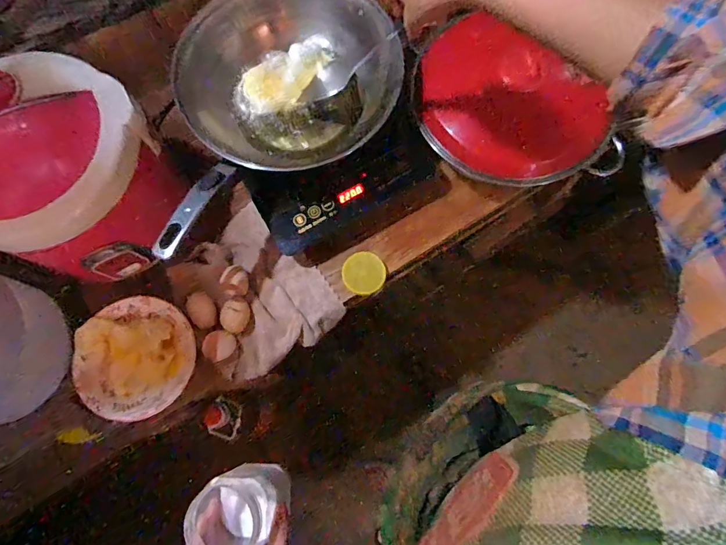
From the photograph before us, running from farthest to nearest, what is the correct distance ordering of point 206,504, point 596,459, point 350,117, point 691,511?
1. point 350,117
2. point 206,504
3. point 596,459
4. point 691,511

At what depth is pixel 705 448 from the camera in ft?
0.646

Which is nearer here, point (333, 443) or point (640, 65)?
point (640, 65)

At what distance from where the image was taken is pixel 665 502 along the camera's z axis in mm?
193

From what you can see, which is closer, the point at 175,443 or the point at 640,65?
the point at 640,65

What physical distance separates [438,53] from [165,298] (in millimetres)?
551

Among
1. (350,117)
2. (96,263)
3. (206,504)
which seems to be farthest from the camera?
(350,117)

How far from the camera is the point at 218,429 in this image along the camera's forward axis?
620 mm

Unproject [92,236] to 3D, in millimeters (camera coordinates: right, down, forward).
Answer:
(-374, -50, 591)

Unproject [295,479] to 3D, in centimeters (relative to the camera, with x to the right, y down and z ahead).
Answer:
(-9.9, 30.6, 63.0)

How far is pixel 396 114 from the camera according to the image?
655mm

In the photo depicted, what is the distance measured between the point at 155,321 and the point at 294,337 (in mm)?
216

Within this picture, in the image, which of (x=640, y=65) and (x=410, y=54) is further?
(x=410, y=54)

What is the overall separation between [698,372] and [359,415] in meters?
0.507

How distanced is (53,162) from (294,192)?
0.344 metres

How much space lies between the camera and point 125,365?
0.651m

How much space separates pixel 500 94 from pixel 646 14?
35.8 centimetres

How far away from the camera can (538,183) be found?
63.2 centimetres

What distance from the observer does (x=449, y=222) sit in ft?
2.268

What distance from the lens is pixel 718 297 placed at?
225 millimetres

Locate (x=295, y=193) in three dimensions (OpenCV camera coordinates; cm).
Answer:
(-10.4, -12.1, 65.8)

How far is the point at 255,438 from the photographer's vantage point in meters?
0.634

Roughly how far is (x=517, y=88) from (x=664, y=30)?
14.26 inches
